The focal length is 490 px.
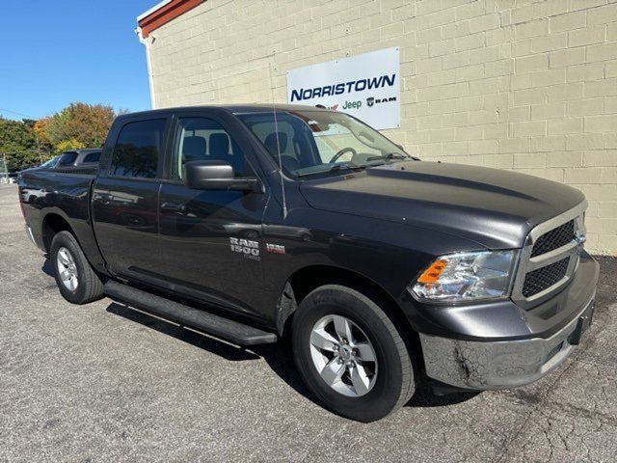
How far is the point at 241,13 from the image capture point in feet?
31.6

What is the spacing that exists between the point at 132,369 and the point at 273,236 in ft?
5.46

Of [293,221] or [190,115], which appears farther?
[190,115]

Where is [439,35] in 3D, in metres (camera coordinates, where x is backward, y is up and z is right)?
(-6.94, 2.79, 1.85)

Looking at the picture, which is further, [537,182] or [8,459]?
[537,182]

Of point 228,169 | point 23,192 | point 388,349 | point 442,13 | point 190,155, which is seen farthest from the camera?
point 442,13

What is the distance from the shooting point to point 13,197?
20500 mm

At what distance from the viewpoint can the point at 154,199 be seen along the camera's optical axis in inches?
151

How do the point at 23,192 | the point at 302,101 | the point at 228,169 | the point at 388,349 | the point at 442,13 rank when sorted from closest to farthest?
the point at 388,349
the point at 228,169
the point at 23,192
the point at 442,13
the point at 302,101

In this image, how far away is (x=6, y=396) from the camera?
3.39 m

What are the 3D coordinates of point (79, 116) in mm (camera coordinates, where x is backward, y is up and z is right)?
(-64750, 15265, -30339)

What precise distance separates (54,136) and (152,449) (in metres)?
71.8

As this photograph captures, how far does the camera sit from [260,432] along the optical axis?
287cm

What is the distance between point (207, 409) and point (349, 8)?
684cm

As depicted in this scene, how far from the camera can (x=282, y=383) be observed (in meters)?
3.42

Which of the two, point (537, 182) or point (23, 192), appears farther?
point (23, 192)

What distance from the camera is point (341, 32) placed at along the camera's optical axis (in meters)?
8.06

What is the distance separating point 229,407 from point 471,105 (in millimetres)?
5424

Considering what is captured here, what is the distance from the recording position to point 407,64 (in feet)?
24.2

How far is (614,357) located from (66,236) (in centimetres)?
516

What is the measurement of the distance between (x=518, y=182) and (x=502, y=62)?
395 centimetres

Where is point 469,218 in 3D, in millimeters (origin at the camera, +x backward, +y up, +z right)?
(-2479, 66, 819)

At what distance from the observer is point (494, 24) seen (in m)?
6.41
